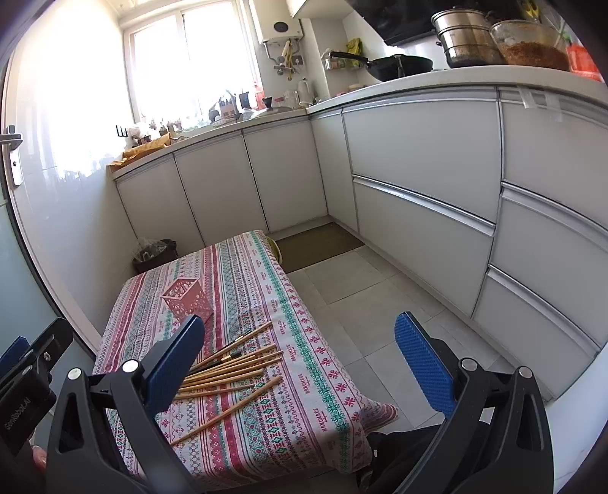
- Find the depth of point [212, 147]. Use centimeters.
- 110.9 cm
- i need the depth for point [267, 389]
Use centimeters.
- 32.8 cm
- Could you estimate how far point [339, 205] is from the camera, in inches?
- 50.7 in
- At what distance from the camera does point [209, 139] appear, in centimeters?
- 108.5 cm
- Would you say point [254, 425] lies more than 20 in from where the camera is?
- No
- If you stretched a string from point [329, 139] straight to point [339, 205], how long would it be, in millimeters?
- 373 mm
